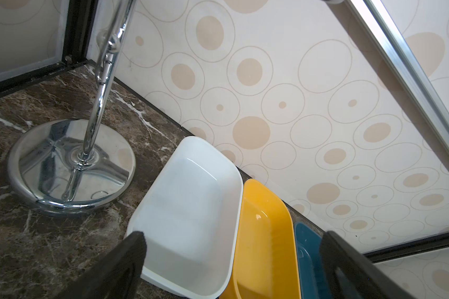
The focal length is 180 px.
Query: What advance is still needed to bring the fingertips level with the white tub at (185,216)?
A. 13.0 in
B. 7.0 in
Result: B
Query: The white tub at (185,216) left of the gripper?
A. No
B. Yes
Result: B
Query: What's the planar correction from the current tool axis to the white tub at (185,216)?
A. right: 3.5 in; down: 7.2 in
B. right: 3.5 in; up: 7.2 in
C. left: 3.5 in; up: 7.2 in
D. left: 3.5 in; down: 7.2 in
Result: D
